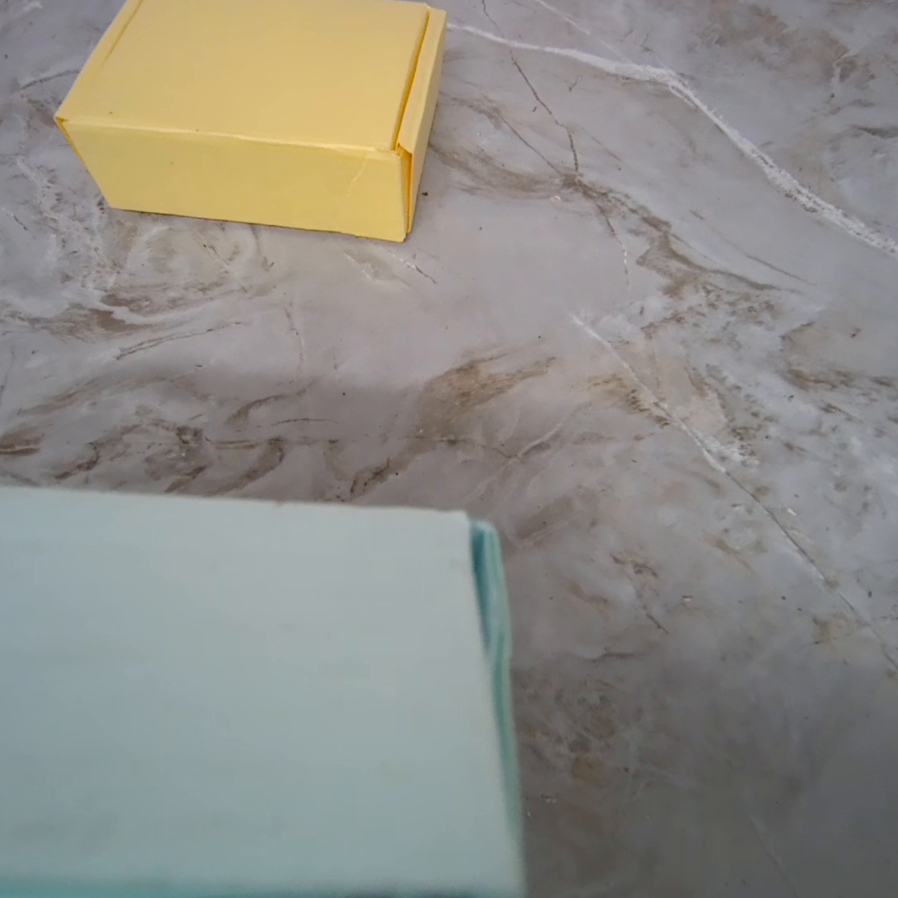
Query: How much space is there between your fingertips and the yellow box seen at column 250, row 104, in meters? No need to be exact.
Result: 0.25
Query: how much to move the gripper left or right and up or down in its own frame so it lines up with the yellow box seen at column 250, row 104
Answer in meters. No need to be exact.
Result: left by 0.08, then up by 0.11
